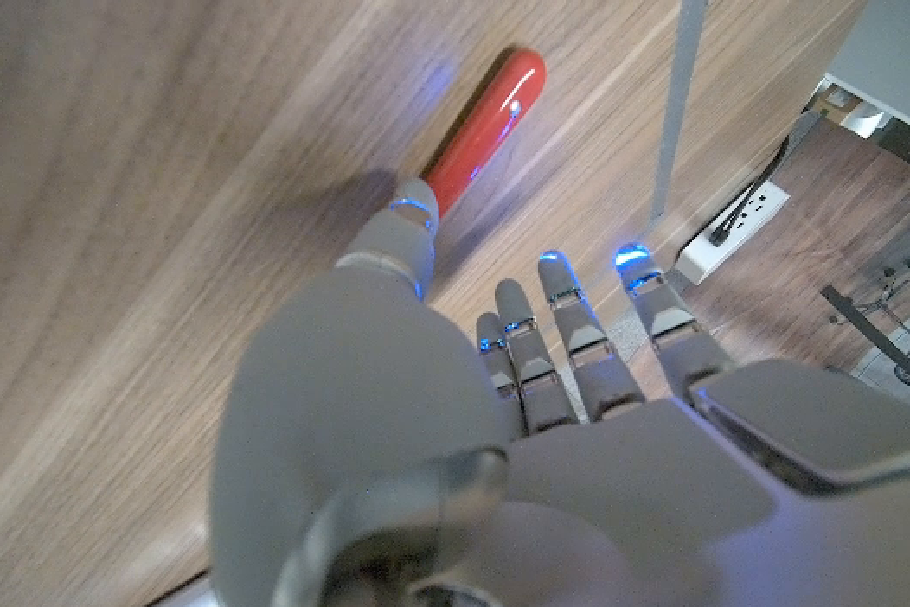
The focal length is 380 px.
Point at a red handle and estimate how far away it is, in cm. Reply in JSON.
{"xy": [512, 92], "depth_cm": 13.9}
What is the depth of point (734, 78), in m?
0.27
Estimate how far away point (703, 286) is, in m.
0.68
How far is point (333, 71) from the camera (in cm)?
10.9
